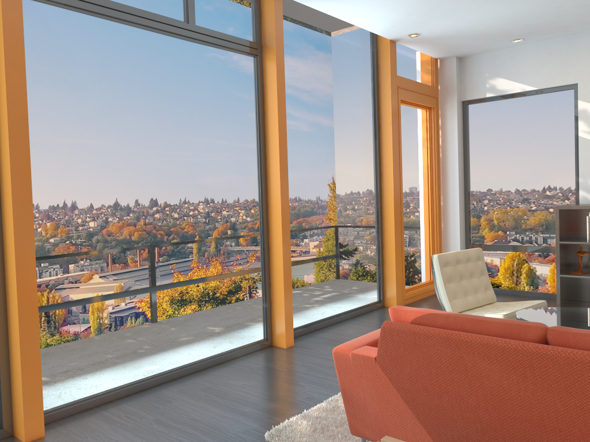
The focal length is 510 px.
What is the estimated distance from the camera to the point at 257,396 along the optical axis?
348 cm

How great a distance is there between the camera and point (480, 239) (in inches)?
271

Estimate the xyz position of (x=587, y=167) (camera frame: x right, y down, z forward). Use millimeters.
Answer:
(3402, -567, 5933)

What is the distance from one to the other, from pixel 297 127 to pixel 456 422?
11.3 ft

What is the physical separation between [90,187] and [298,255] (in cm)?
219

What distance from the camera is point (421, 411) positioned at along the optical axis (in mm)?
2160

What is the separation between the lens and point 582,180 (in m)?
5.98

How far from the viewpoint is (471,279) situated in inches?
176

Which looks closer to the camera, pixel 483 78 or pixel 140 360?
pixel 140 360

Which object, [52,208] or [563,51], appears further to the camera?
[563,51]

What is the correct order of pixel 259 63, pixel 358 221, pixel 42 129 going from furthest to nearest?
pixel 358 221, pixel 259 63, pixel 42 129

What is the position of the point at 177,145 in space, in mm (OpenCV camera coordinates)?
(-905, -548, 3926)

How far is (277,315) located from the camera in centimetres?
462

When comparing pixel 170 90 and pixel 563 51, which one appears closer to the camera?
pixel 170 90

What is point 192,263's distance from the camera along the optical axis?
4035 millimetres

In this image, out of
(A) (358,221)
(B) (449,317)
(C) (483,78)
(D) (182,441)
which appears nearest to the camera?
(B) (449,317)

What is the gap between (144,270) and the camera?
12.2 feet

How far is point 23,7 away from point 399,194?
14.1ft

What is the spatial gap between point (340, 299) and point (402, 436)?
3257mm

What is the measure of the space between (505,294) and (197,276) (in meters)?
4.35

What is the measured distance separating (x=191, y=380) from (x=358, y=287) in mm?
2491

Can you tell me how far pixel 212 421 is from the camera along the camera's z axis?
3112mm

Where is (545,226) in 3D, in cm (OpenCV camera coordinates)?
(311, 12, 634)
